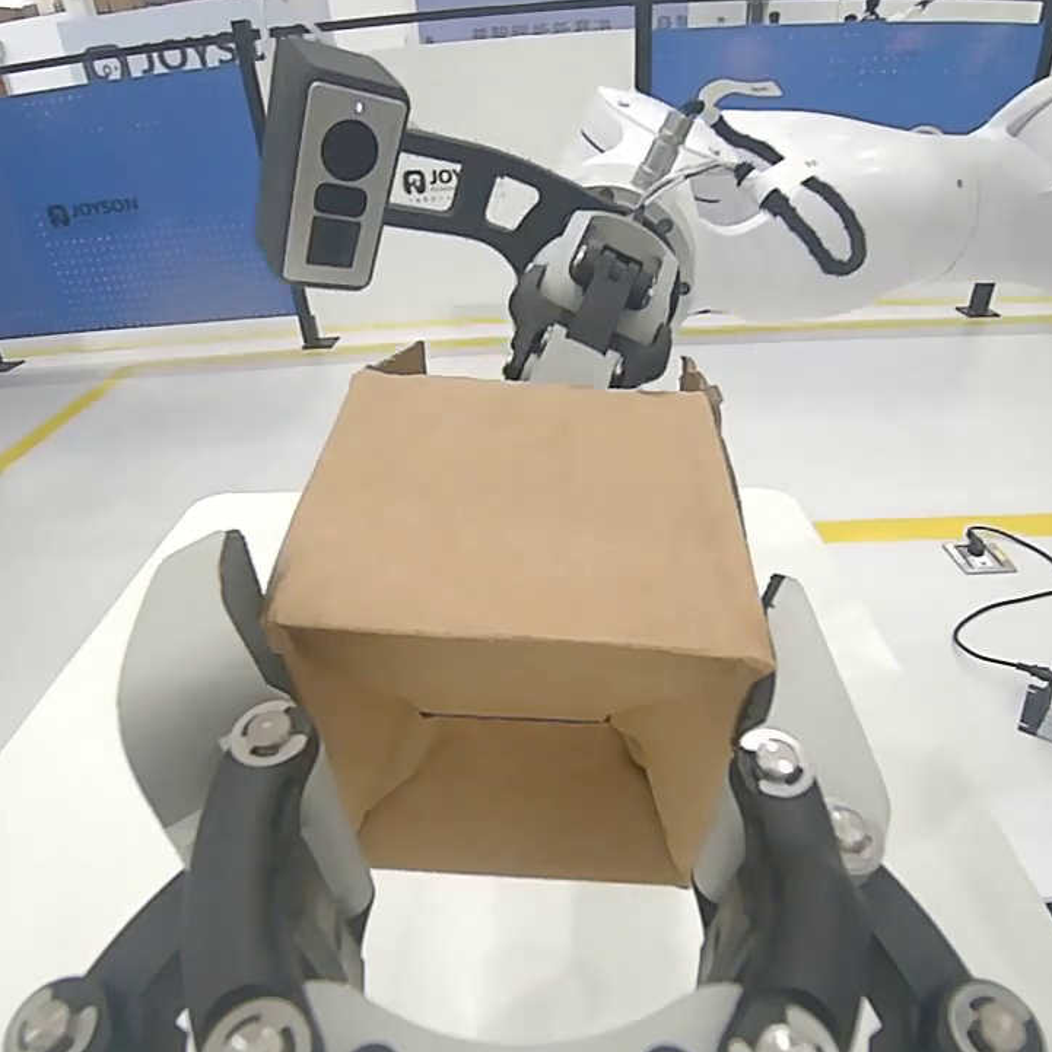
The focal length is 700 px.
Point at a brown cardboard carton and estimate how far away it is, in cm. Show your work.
Position in the image: (515, 622)
Edge pixels: (268, 610), (770, 646)
Apparent size = sqrt((770 - 268)^2 + (646 - 610)^2) = 503 px
Real size: about 7.4 cm
Distance from the camera = focal length * real size / apparent size = 700 * 7.4 / 503 = 10.3 cm
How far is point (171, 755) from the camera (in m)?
0.088
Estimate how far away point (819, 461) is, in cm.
200.3
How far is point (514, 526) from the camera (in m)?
0.121
